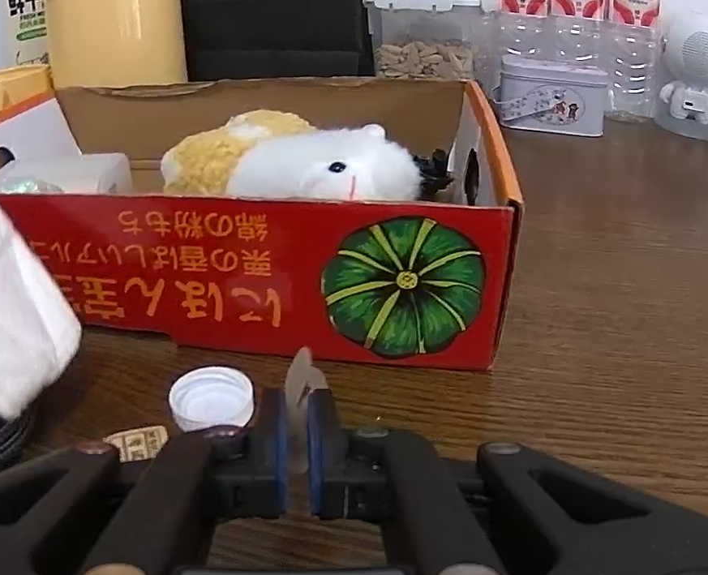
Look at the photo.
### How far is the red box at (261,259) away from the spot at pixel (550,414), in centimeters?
12.2 centimeters.

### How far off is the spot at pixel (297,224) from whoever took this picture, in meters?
0.209 meters.

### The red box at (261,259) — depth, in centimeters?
21.9 centimeters.

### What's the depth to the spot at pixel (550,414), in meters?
0.215 meters.

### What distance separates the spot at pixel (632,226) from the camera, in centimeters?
36.2 centimeters.

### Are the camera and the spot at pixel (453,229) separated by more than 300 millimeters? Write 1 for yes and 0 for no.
0

